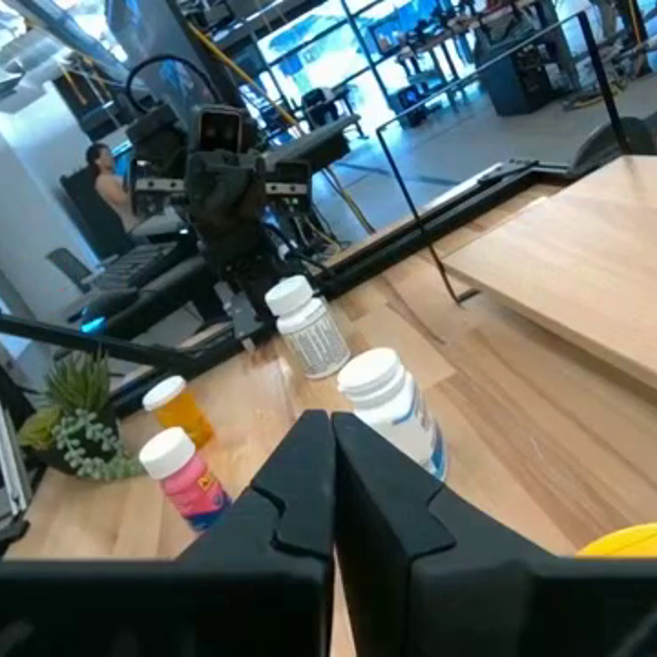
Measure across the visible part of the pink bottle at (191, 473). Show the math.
Physical size: about 3.4 cm
Endpoints: (167, 492), (205, 464)
Apparent size = sqrt((205 - 167)^2 + (492 - 464)^2) = 47 px
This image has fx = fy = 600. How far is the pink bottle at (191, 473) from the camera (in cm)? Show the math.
Distance = focal length * physical size / apparent size = 600 * 3.4 / 47 = 43.4 cm
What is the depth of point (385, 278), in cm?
71.3
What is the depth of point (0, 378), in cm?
74.6
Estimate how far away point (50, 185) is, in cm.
426.4
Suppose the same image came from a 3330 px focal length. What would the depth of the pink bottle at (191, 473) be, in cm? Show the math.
Distance = focal length * physical size / apparent size = 3330 * 3.4 / 47 = 240.9 cm
